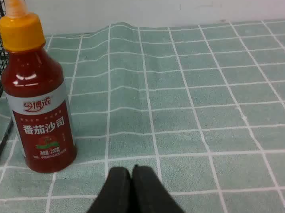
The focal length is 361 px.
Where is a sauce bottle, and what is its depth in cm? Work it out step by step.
Location: (36, 86)
Edge pixels: (3, 84), (61, 67)
Size in the image = sqrt((61 - 3)^2 + (84 - 67)^2) = 60 px
Actual size ≈ 4.9 cm
Distance = focal length * actual size / size in the image = 361 * 4.9 / 60 = 29.5 cm
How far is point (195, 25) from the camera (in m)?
0.592
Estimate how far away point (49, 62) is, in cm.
29.6
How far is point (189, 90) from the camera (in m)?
0.435
